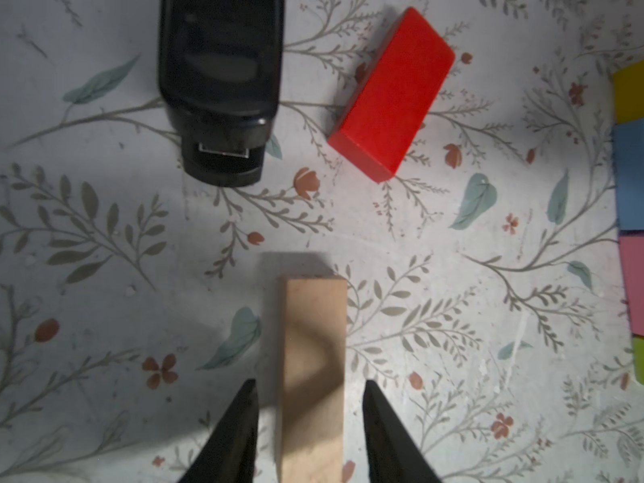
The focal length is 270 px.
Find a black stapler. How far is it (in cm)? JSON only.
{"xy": [220, 84], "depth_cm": 6.1}
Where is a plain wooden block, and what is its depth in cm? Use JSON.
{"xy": [311, 368], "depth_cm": 10.1}
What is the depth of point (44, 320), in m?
0.090
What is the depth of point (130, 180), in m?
0.096
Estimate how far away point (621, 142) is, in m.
0.162
